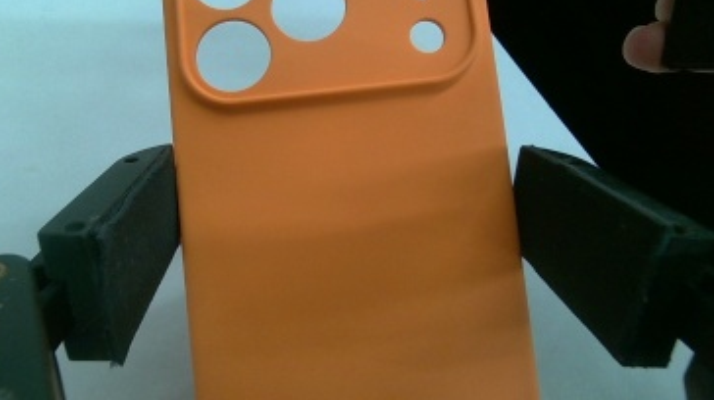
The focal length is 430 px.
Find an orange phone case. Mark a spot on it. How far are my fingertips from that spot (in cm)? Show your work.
Where the fingertips would meet: pixel (338, 172), depth ≈ 11.2 cm
Orange phone case: pixel (356, 289), depth ≈ 8.5 cm
Ahead = object depth − fingertip depth = 8.5 − 11.2 = -2.7 cm
Right of the fingertips ≈ 0.1 cm
Down from the fingertips ≈ 2.3 cm
Total distance = √(ahead² + right² + down²) = √((-2.7)² + 0.1² + 2.3²) = 3.5 cm
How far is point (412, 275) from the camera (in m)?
0.085
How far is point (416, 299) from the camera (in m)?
0.084
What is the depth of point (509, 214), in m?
0.086
